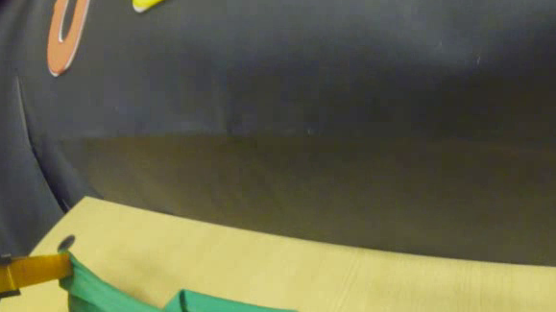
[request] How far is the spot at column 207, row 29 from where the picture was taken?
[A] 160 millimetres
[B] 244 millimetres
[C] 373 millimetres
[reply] B
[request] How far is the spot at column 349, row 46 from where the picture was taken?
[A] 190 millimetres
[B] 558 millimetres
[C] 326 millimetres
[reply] A
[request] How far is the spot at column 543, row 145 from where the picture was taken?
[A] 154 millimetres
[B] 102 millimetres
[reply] A
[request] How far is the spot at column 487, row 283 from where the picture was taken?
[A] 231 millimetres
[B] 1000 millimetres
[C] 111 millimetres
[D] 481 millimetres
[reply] A
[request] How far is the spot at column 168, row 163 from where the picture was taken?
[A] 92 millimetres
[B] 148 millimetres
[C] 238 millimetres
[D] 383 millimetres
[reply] D
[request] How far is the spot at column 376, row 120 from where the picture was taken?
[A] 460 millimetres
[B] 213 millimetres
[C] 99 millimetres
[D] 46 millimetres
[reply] B
